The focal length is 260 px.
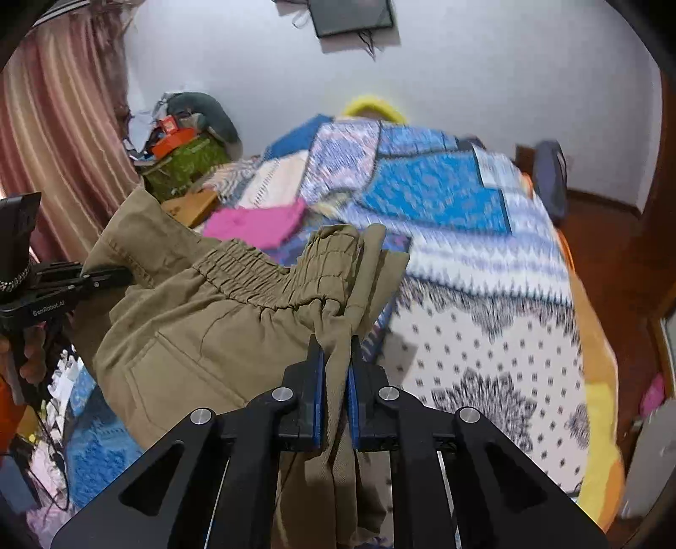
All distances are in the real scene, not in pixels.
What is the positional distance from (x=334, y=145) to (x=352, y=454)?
65.5cm

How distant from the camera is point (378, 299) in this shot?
13.5cm

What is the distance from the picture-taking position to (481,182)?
38.2cm

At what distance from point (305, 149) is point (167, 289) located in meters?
0.56

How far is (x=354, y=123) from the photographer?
634mm

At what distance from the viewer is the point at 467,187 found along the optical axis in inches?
15.13

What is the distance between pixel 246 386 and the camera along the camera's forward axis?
0.13m

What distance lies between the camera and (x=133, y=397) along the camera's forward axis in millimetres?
130

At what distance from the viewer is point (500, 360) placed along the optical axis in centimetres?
20.3

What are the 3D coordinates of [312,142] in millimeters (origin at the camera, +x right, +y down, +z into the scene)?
(-48, -369, 627)

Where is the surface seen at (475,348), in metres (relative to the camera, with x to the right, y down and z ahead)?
(0.142, 0.066, 0.220)

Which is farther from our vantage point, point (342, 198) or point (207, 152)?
point (207, 152)

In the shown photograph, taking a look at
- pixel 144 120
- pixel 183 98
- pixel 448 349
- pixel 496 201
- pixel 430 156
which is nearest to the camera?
pixel 448 349

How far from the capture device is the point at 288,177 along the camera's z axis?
60.2 cm

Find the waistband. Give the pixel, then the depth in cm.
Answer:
(262, 275), 18.7 cm

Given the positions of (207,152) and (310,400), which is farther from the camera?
(207,152)

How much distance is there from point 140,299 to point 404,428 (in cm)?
22.9

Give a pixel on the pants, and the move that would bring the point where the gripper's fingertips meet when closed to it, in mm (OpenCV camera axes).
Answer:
[190, 338], offset (-96, 3, 27)

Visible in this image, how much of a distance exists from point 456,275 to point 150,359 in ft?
1.02
